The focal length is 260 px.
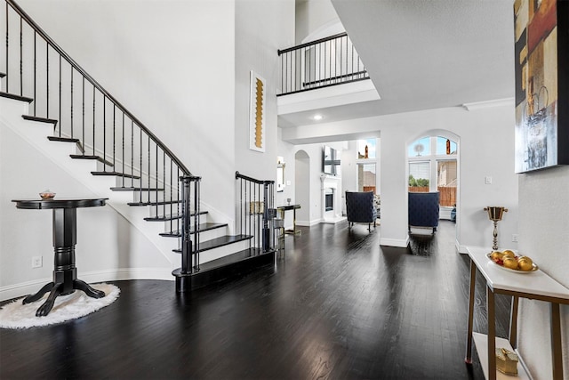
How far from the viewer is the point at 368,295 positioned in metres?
2.73

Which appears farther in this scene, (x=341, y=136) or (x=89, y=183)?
(x=341, y=136)

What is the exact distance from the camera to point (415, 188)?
9445 millimetres

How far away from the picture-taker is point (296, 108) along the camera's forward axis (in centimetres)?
501

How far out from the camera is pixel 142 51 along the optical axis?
422cm

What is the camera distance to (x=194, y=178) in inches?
114

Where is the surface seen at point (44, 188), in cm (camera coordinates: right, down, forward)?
(-254, -2, 278)

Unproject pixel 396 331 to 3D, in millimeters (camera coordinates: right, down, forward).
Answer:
(873, 1098, 2039)

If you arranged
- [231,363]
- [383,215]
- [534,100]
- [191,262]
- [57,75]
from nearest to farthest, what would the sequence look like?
[534,100] → [231,363] → [191,262] → [57,75] → [383,215]

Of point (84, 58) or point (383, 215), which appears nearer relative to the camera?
point (84, 58)

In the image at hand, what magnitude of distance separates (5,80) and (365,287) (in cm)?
489

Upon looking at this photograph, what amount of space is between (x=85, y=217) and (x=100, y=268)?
62 cm

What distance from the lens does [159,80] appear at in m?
4.23

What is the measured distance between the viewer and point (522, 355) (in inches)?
61.7

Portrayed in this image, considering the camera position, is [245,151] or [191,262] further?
[245,151]

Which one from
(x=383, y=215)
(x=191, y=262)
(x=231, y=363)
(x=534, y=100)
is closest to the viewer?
(x=534, y=100)

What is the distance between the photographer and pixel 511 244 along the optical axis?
14.4ft

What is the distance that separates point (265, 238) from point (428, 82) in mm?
3240

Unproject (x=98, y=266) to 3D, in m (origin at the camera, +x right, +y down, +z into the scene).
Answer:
(-2.18, 0.89, 3.07)

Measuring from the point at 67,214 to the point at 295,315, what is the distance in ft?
7.49

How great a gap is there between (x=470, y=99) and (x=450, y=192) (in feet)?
19.1

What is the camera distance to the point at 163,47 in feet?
13.8

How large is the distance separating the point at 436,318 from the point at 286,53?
5582mm
